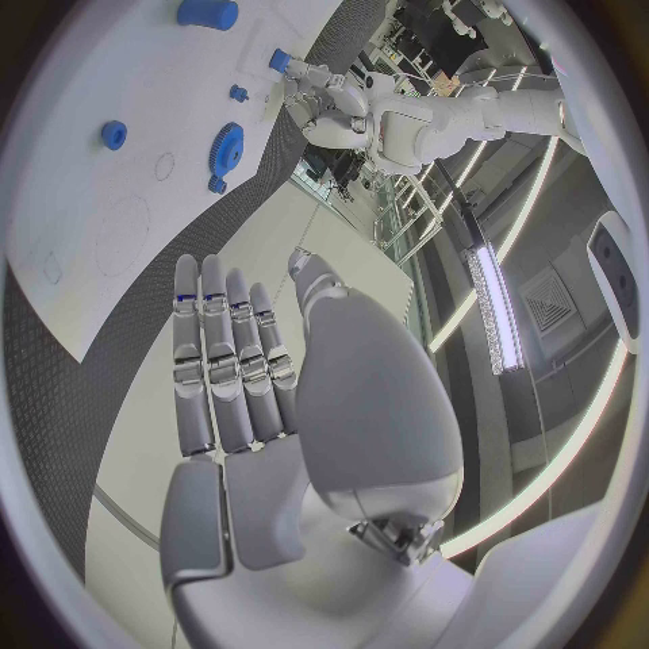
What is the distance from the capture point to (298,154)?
56.5cm

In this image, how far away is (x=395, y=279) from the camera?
1231 mm

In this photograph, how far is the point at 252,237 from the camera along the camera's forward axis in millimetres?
924

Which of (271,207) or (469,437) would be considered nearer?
(271,207)

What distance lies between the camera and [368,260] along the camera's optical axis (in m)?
1.161

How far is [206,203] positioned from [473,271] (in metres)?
0.779

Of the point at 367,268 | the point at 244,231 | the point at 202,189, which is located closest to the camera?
the point at 202,189

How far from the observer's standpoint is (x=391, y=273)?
1218mm

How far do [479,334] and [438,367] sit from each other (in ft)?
1.791

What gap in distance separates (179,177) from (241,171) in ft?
0.534

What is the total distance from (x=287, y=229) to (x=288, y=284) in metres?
0.271

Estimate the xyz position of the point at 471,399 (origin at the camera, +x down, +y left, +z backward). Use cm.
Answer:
(59.0, -149.0, -134.3)

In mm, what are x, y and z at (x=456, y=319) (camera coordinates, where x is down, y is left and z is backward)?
(-33, -1419, -1551)

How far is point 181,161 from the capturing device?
0.424 feet

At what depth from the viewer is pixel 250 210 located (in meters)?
0.471

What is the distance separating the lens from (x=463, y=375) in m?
1.494

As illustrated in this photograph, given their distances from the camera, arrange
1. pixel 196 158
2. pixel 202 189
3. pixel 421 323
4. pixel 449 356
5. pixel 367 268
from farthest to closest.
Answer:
pixel 421 323 > pixel 449 356 > pixel 367 268 > pixel 202 189 > pixel 196 158

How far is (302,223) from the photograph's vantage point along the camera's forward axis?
1022 millimetres

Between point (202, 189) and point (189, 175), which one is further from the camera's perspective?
point (202, 189)

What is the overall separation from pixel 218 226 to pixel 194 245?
0.263 feet

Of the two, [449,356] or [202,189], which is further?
[449,356]

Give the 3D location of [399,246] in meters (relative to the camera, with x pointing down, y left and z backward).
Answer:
(-0.898, -1.191, -2.410)

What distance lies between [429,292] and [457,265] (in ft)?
1.571
